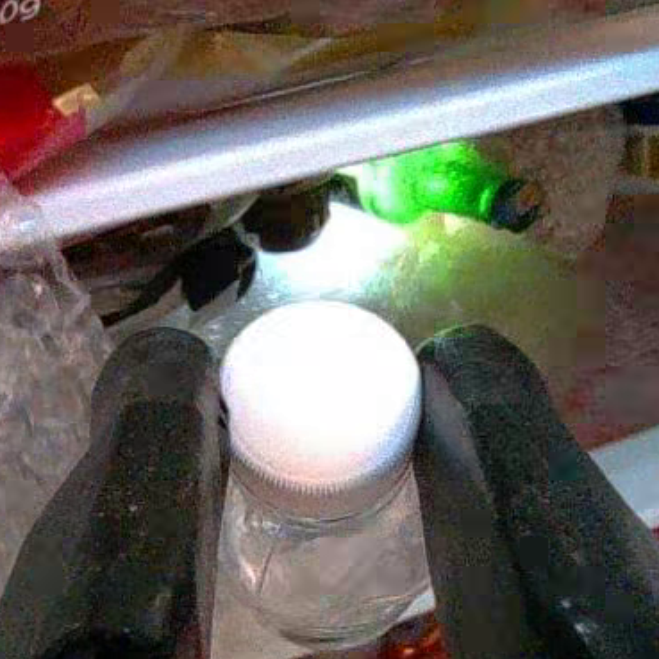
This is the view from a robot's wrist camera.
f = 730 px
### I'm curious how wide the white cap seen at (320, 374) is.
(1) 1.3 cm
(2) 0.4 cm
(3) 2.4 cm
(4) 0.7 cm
(3) 2.4 cm

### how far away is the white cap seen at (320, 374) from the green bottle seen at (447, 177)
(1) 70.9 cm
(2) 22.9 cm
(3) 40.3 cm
(3) 40.3 cm

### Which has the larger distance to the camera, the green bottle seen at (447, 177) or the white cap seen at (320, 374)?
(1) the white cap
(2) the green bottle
(2) the green bottle

